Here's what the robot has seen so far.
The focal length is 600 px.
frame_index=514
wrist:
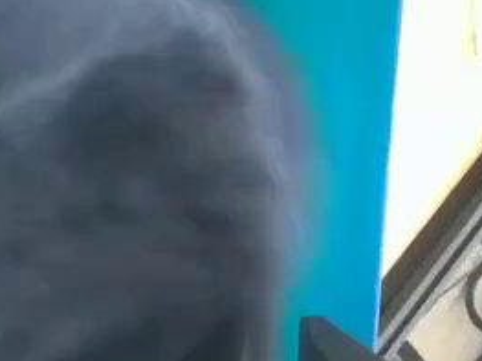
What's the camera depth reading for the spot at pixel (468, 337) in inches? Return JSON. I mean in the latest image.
{"answer_in": 76.8}
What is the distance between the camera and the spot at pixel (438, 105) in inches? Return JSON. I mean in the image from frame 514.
{"answer_in": 12.0}
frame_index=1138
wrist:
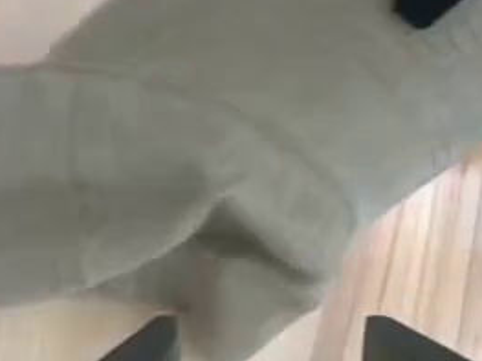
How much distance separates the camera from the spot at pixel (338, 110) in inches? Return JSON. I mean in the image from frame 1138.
{"answer_in": 7.1}
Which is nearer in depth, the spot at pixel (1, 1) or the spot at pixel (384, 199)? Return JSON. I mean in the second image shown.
{"answer": "spot at pixel (384, 199)"}
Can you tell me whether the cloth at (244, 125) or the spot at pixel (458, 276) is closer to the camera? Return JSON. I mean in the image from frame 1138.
{"answer": "cloth at (244, 125)"}
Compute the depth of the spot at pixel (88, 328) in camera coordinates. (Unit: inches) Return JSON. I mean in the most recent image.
{"answer_in": 10.4}
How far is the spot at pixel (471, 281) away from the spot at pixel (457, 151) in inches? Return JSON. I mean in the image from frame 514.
{"answer_in": 66.7}
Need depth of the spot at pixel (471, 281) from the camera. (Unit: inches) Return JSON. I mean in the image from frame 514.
{"answer_in": 73.6}
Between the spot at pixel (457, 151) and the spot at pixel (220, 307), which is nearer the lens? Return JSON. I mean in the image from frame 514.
{"answer": "spot at pixel (220, 307)"}
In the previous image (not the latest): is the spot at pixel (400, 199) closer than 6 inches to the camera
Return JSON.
{"answer": false}
